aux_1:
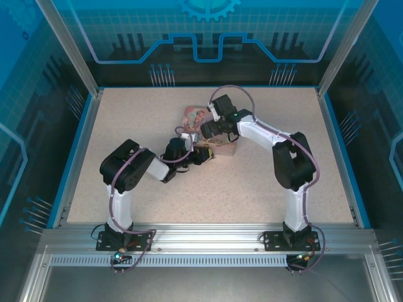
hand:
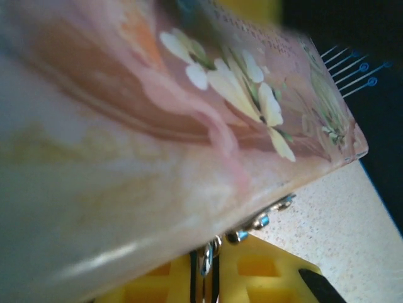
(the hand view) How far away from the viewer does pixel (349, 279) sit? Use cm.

25.0 centimetres

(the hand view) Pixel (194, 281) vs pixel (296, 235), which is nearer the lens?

pixel (194, 281)

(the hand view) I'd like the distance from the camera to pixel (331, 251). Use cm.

24.8 centimetres

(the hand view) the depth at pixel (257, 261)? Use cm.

6.9 centimetres

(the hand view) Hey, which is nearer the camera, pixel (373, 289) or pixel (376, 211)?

pixel (373, 289)

